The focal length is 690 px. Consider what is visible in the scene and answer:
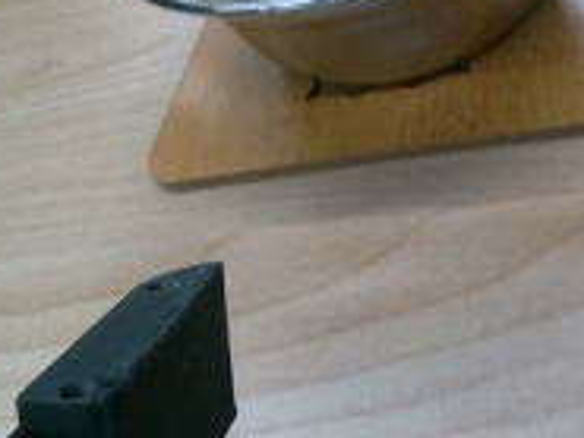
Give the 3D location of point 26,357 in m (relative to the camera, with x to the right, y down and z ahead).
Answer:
(-0.064, 0.035, 0.182)

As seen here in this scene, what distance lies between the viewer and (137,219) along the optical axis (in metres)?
0.200

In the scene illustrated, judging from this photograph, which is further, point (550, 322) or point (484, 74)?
point (484, 74)

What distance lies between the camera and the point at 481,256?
0.474 feet

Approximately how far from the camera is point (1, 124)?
0.264m

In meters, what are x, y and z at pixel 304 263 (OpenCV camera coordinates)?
(0.004, 0.011, 0.165)

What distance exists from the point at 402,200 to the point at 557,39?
0.061 metres

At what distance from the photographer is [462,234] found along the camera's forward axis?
0.494 feet

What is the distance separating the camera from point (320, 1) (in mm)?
151

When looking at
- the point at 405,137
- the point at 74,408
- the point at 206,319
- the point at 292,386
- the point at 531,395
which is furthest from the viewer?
the point at 405,137

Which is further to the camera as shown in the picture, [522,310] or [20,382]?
[20,382]

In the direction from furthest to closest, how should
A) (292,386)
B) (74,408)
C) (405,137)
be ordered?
(405,137), (292,386), (74,408)

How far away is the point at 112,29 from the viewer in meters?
0.279

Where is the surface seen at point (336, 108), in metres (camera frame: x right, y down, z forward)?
(0.013, -0.030, 0.191)

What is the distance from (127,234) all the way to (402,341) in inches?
3.54

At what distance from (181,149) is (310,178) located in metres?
0.044

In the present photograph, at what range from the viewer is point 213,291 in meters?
0.097

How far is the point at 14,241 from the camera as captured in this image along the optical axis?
0.216m

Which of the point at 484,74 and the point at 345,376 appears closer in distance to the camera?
the point at 345,376

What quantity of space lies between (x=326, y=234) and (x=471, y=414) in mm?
60

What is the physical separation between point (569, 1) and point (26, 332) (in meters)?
0.169

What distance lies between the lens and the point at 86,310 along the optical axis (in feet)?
0.604
